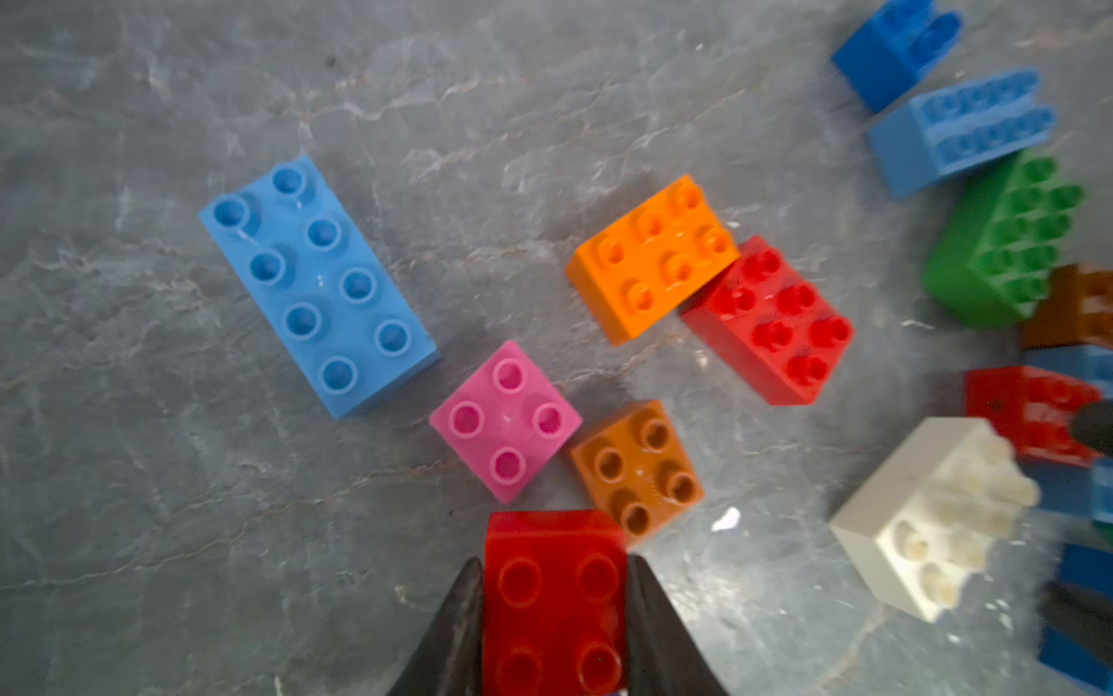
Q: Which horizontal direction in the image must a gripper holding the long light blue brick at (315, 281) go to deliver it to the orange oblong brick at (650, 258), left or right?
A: Right.
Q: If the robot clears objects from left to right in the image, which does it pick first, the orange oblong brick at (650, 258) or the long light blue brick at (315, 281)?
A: The long light blue brick.
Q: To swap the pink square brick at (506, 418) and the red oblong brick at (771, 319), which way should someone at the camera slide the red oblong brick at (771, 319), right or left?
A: Left.
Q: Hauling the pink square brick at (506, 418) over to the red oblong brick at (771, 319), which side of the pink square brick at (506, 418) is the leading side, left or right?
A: Right.
